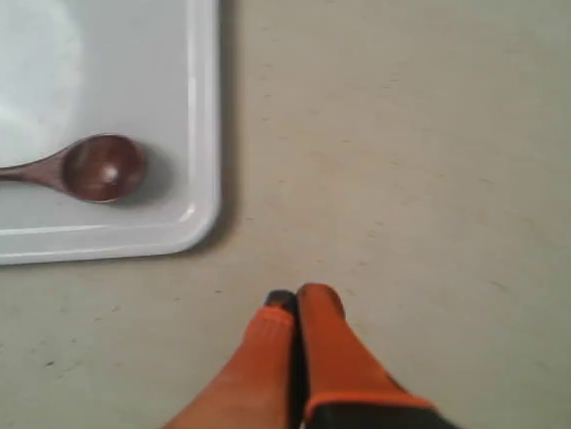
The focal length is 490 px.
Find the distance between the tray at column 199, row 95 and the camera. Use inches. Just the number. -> 11.5
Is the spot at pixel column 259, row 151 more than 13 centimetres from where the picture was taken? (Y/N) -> Y
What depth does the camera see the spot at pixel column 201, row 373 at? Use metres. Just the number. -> 0.300
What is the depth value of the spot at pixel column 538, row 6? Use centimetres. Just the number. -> 27.8
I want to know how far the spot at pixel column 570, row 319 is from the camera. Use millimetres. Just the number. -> 285
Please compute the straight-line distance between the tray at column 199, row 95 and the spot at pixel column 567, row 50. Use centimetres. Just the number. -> 21.4
